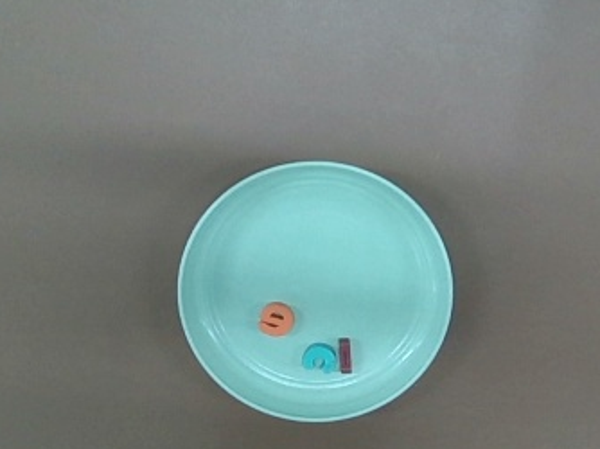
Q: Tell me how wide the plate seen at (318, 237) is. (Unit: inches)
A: 7.8in
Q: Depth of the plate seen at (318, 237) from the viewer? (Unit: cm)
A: Looks like 51.5cm.
